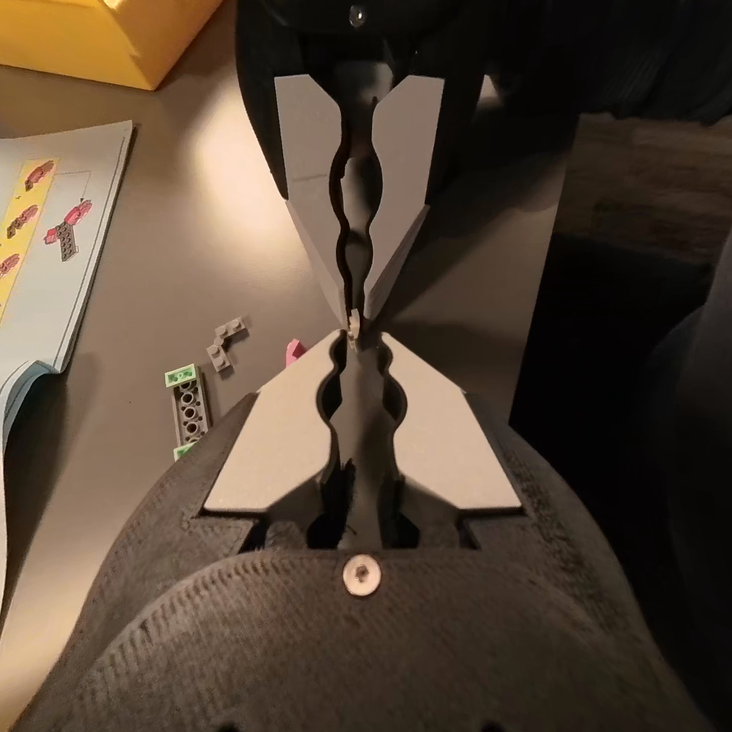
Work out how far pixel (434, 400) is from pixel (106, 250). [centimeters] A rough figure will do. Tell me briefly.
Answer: Between pixel (434, 400) and pixel (106, 250), the distance is 23 cm.
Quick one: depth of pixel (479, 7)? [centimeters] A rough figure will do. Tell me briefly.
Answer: From the lens, pixel (479, 7) is about 10 cm away.
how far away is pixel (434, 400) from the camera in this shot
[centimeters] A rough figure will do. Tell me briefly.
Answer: Measured from the camera, pixel (434, 400) is 9 cm away.
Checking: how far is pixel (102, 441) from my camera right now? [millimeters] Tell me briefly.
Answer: From where the picture was taken, pixel (102, 441) is about 161 mm away.
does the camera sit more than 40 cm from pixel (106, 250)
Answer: no
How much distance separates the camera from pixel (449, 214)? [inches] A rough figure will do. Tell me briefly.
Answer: Measured from the camera, pixel (449, 214) is 7 in away.
